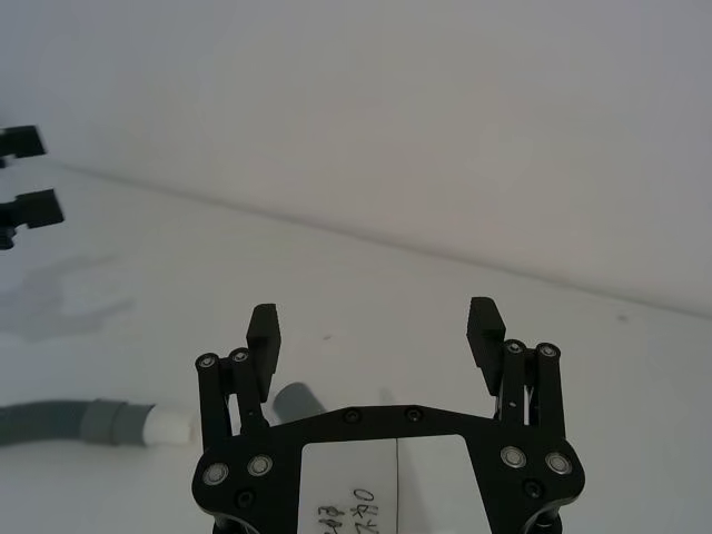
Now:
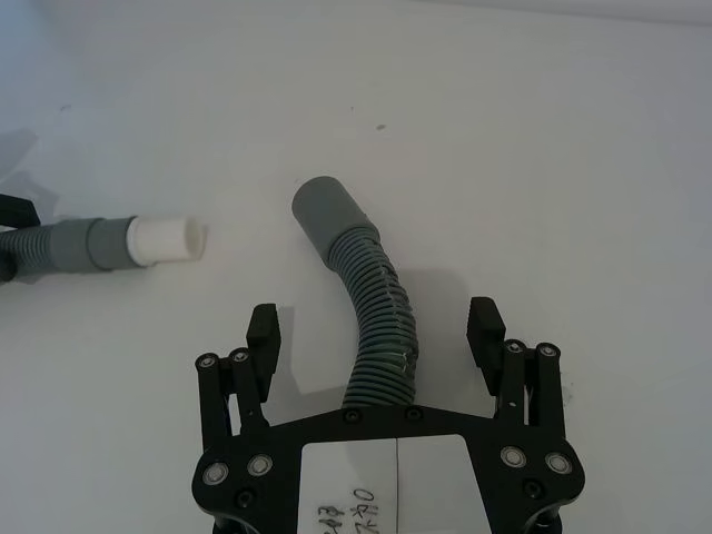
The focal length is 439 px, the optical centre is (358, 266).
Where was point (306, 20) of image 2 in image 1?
[271, 247]
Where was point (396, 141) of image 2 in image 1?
[342, 355]
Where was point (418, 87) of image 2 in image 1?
[356, 313]
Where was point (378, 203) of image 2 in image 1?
[331, 403]
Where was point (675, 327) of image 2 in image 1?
hidden
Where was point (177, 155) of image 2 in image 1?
[170, 351]
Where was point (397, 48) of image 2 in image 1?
[340, 280]
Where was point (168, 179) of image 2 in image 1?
[163, 372]
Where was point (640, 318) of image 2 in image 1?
hidden
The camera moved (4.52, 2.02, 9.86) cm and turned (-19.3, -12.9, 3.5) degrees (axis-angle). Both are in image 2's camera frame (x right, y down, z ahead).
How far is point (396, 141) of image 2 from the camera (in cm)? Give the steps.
Match in image 1: (342, 355)
Lens distortion: small
Without the rotation = (342, 355) rotated by (19.3, 12.9, -3.5) degrees = (443, 203)
Parallax in y = 203 - 141 = 62 px
Pixels from centre = 203 - 266 = -63 px
Depth = (focal length * move down - pixels from centre * move ahead) / parallax = (439 * 2.02 - (-63) * 9.86) / 62 = (886.78 - (-621.18)) / 62 = 1507.96 / 62 = 24.3 cm
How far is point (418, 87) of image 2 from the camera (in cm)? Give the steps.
Match in image 1: (356, 313)
Lens distortion: small
Without the rotation = (356, 313) rotated by (19.3, 12.9, -3.5) degrees = (457, 159)
Parallax in y = 159 - 87 = 72 px
Pixels from centre = 159 - 266 = -107 px
Depth = (focal length * move down - pixels from centre * move ahead) / parallax = (439 * 2.02 - (-107) * 9.86) / 72 = (886.78 - (-1055.02)) / 72 = 1941.8 / 72 = 27.0 cm
